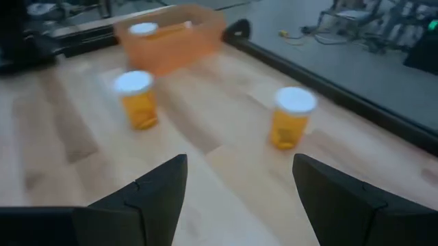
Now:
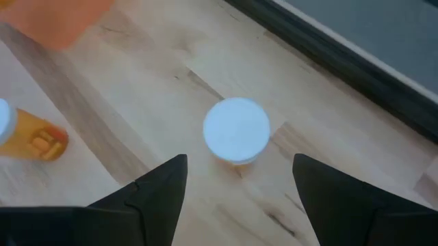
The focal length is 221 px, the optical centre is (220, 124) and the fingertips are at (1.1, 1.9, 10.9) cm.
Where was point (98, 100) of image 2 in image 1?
[184, 104]
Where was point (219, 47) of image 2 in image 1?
[267, 86]
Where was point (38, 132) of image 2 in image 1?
[143, 109]
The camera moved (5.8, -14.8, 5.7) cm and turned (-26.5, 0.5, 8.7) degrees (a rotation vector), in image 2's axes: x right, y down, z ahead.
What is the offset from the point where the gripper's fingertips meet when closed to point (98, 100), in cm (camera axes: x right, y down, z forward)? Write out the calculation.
Match in image 1: (184, 104)
Lens distortion: small
Corrected for the turn = (184, 104) rotated by (26.5, -0.5, -8.7) degrees = (164, -5)
Parallax in y = -5 - 100 = -105 px
Pixels from centre = -5 - 124 = -129 px
Depth = (focal length · move down - pixels from centre · move ahead) / parallax = (221 · (-14.8) - (-129) · 5.7) / (-105) = (-3270.8 - (-735.3)) / (-105) = -2535.5 / (-105) = 24.1 cm
Right of the camera = (x - centre x) · depth / focal length = (98 - 220) · 24.1 / 221 = -13.3 cm
Down from the camera = (y - centre y) · depth / focal length = (100 - 124) · 24.1 / 221 = -2.6 cm
From the fingertips = (right, down, depth) - fingertips = (-13.3, -2.6, 24.1) - (1.1, 1.9, 10.9) = (-14.4, -4.5, 13.2) cm
Between the fingers? no
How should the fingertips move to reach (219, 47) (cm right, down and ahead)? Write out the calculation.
Match in image 1: (267, 86)
Lens distortion: small
Corrected for the turn = (267, 86) rotated by (26.5, -0.5, -8.7) degrees = (259, -46)
Parallax in y = -46 - 47 = -93 px
Pixels from centre = -46 - 124 = -170 px
Depth = (focal length · move down - pixels from centre · move ahead) / parallax = (221 · (-14.8) - (-170) · 5.7) / (-93) = (-3270.8 - (-969)) / (-93) = -2301.8 / (-93) = 24.8 cm
Right of the camera = (x - centre x) · depth / focal length = (219 - 220) · 24.8 / 221 = -0.1 cm
Down from the camera = (y - centre y) · depth / focal length = (47 - 124) · 24.8 / 221 = -8.6 cm
From the fingertips = (right, down, depth) - fingertips = (-0.1, -8.6, 24.8) - (1.1, 1.9, 10.9) = (-1.2, -10.5, 13.9) cm
Between the fingers? no
